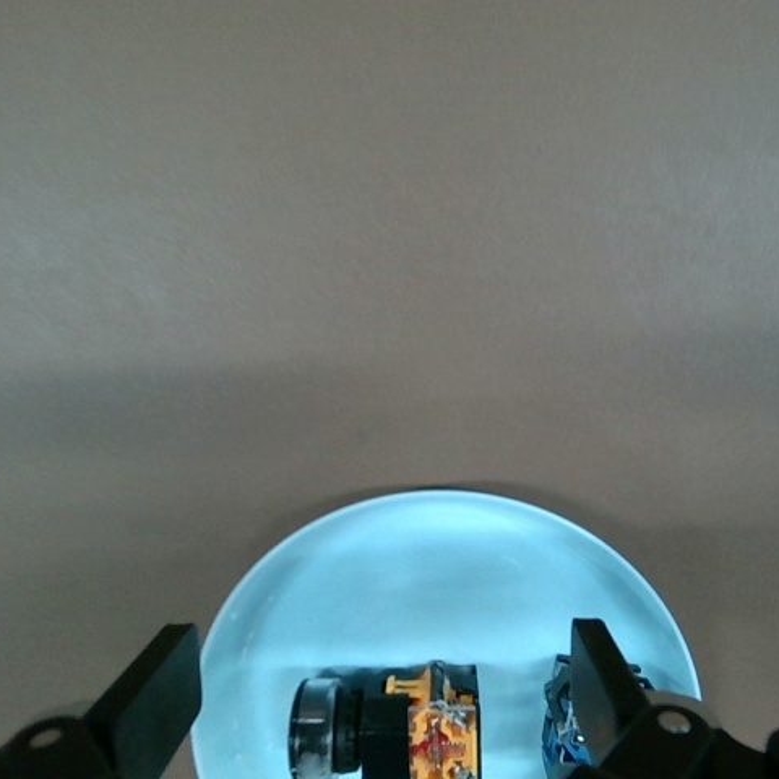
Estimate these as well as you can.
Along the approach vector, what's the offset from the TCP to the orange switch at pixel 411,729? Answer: About 0.047 metres
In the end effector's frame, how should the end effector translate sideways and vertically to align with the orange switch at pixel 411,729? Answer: 0.004 metres to the right / 0.057 metres down
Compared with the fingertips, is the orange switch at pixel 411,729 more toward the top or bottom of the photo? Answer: Bottom
